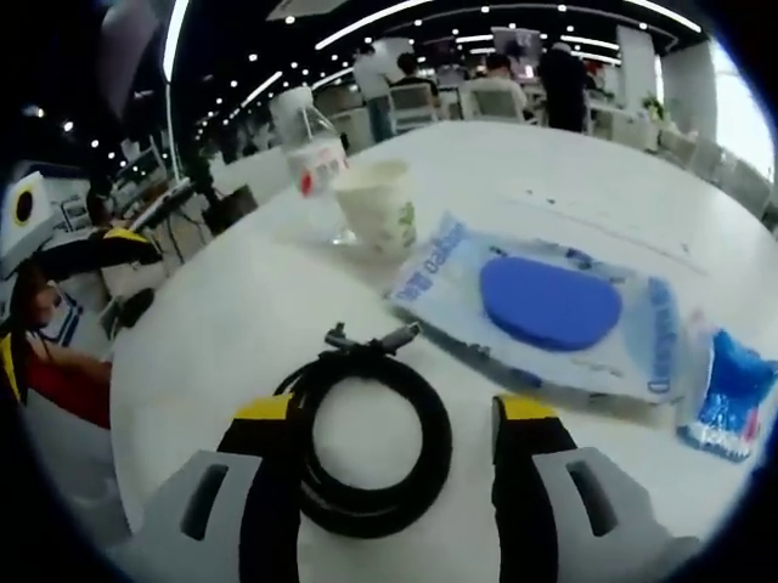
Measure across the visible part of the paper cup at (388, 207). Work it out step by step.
Real size: about 5.5 cm
Edge pixels: (345, 215), (412, 204)
Size in pixels = sqrt((412 - 345)^2 + (215 - 204)^2) = 68 px
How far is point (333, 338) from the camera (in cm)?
16.2
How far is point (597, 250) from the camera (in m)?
0.18
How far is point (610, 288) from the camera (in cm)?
13.6
